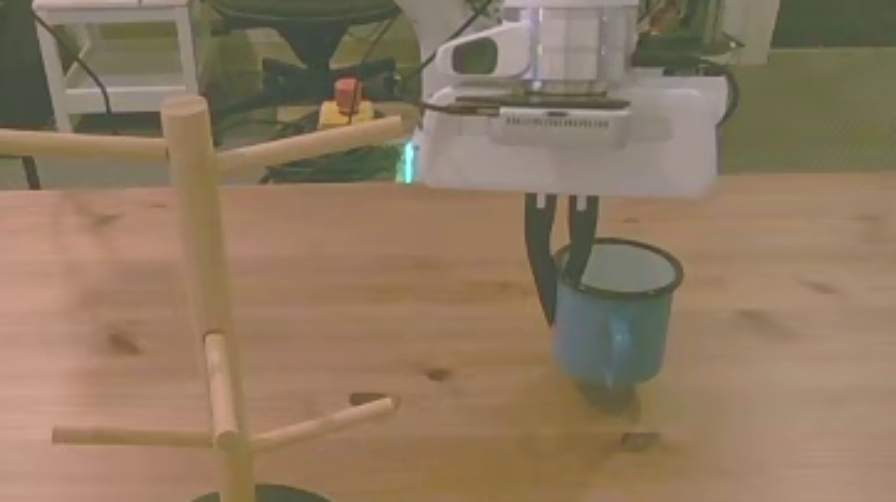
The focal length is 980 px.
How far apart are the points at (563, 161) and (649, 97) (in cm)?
6.8
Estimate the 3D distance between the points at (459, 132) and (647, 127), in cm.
12.3
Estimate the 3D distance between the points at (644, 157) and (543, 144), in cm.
6.6
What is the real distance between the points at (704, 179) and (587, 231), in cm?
8.2
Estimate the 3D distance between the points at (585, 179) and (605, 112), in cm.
4.6
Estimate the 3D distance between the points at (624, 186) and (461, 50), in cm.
14.1
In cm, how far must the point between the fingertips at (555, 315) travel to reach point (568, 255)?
5.0
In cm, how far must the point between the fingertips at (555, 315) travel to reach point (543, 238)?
6.1
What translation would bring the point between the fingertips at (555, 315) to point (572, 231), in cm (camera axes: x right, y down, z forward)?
0.5, -6.0, -3.1
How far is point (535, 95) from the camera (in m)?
0.642
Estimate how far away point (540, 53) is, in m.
0.617
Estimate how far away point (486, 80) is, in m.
0.641
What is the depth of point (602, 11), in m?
0.602
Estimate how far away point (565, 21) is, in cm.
60.5
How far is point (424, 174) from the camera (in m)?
0.685
